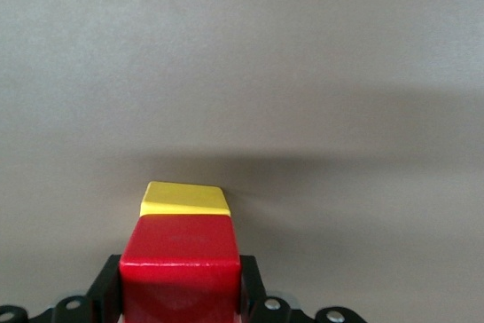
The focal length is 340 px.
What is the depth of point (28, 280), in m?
0.241
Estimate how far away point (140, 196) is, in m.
0.236
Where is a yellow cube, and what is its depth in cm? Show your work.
Position in the image: (185, 198)
Opposite edges: (143, 198), (225, 199)
Apparent size = sqrt((225 - 143)^2 + (199 - 198)^2) = 82 px
True size: about 5.0 cm
Distance from the camera = focal length * true size / apparent size = 340 * 5.0 / 82 = 20.7 cm
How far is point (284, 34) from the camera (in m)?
0.225
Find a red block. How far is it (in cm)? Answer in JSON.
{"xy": [180, 286], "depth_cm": 14.5}
